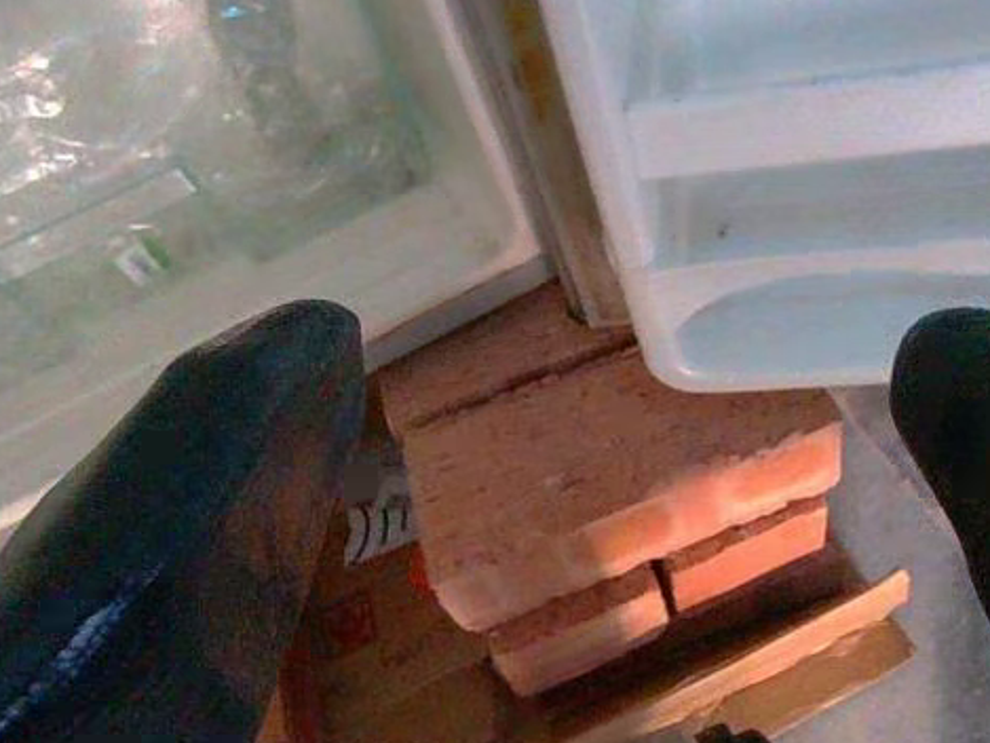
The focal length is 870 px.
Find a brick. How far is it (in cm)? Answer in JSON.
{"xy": [587, 627], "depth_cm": 46.6}
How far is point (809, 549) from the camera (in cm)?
51.0
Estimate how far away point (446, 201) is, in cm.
49.8
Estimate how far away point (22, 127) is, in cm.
40.6
